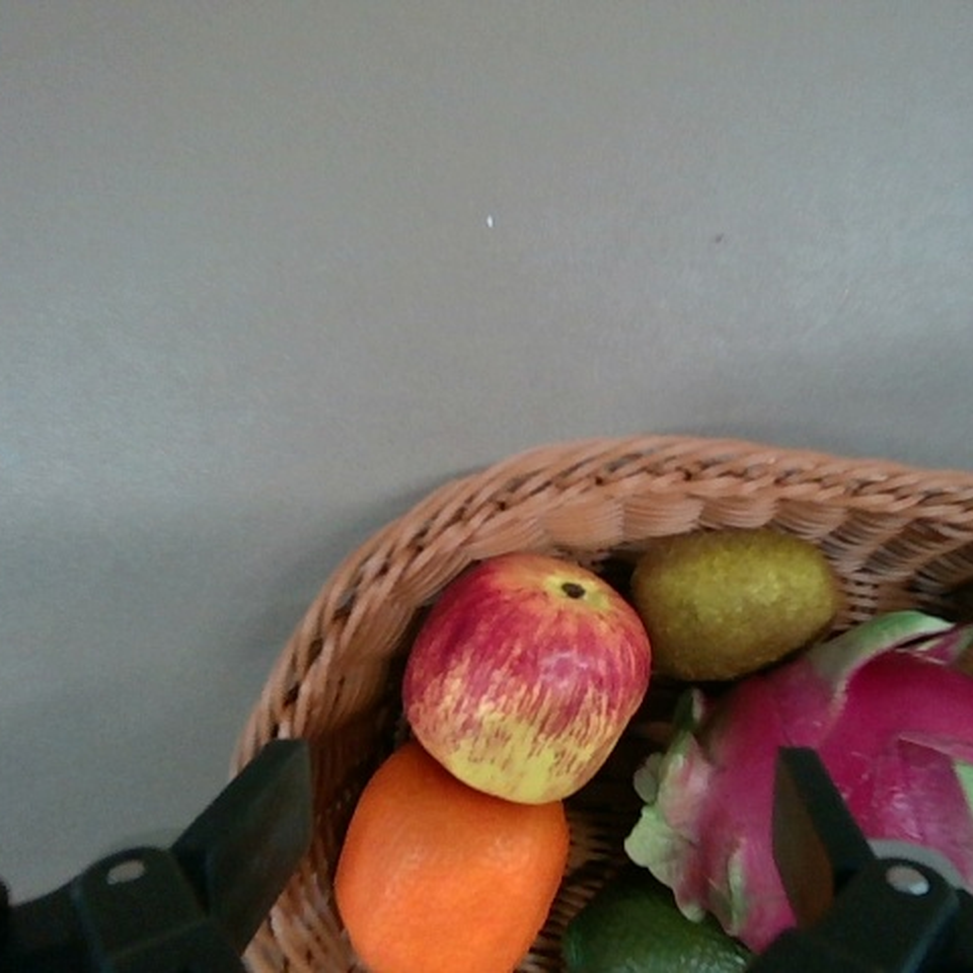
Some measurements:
delta to the kiwi (gripper frame):
right: 0.054m, then up: 0.024m, then forward: 0.077m
the dragon fruit separation from fingertips:
0.106m
the apple vertical offset from gripper line, end-effector frame:
up: 0.009m
